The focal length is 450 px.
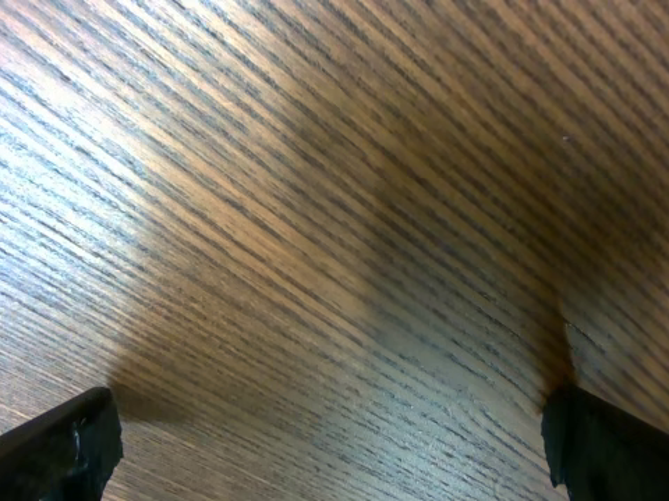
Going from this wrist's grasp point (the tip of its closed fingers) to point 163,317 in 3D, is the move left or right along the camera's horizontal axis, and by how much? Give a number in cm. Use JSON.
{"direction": "left", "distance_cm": 3.5}

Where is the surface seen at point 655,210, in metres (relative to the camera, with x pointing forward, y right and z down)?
(0.078, 0.057, -0.007)

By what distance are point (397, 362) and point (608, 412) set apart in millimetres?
39

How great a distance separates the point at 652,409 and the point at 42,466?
12.0 cm

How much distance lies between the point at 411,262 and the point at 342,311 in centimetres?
1.7

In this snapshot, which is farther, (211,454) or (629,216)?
(211,454)

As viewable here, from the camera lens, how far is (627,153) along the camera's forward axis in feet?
0.245

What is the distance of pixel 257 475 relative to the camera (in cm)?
11.0

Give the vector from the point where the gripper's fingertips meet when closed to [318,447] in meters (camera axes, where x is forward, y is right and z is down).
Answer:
(0.010, -0.004, 0.012)

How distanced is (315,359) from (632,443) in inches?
2.26

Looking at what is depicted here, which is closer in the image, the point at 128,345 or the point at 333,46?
the point at 333,46

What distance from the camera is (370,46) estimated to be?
69 millimetres

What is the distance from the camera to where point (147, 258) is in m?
0.086

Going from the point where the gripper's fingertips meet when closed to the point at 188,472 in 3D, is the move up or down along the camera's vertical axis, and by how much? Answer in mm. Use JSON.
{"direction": "down", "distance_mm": 20}

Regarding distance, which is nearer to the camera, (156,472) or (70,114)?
(70,114)

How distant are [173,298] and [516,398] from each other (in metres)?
0.075

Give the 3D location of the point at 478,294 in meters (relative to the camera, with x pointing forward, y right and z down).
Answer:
(0.087, 0.028, 0.008)

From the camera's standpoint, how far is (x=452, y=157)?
0.076m

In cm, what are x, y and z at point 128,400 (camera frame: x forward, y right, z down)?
(10.1, -4.6, 3.3)

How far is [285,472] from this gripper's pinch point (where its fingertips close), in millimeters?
27

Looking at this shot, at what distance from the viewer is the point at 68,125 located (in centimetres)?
7.6

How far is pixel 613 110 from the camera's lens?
0.072 m

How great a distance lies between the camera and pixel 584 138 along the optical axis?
0.074 metres

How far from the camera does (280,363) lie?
0.095 metres
